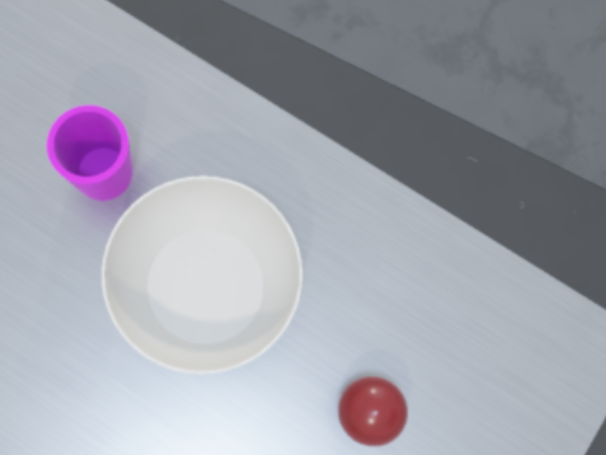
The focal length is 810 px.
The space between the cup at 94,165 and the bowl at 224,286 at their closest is 2.1 cm.
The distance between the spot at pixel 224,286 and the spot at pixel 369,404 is 12.0 cm.
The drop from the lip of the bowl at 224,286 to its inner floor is 5.0 cm.
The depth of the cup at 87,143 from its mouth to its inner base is 5.6 cm.
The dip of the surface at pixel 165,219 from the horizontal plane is 61 degrees.
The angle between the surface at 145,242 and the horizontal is 58 degrees.
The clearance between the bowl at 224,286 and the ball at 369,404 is 5.5 cm.
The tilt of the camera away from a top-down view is 14 degrees.
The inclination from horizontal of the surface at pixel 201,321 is 0 degrees.
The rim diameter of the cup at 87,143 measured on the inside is 4.1 cm.
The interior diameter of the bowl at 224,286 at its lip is 11.5 cm.
